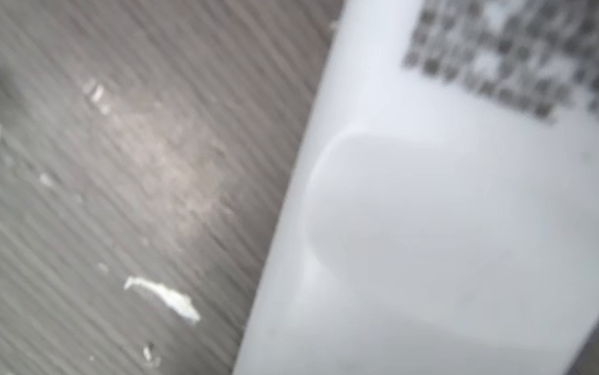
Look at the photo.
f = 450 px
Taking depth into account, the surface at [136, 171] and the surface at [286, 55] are 34 mm apart.
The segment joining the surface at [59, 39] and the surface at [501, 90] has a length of 70 mm.
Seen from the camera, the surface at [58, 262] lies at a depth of 92 mm.
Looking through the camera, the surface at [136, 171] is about 84 mm away.
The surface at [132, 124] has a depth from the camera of 81 mm.
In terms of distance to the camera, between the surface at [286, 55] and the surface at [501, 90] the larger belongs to the surface at [286, 55].
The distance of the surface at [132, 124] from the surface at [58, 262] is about 33 mm.
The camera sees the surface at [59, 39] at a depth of 79 mm.
